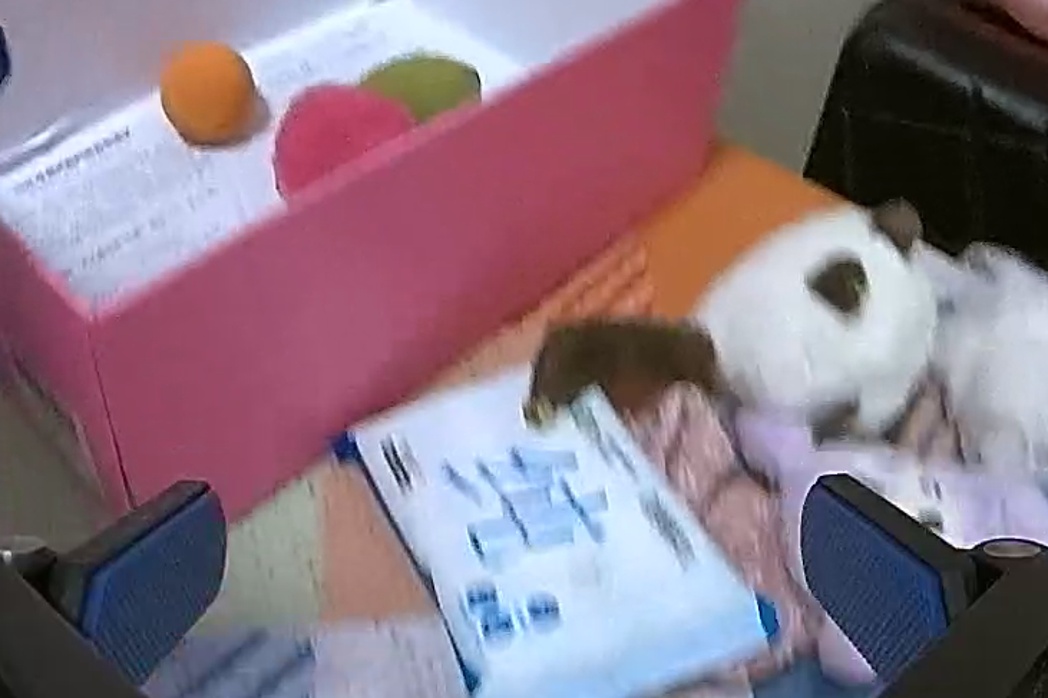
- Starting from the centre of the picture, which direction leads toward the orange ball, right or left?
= left
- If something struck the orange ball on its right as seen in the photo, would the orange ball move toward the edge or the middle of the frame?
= the edge
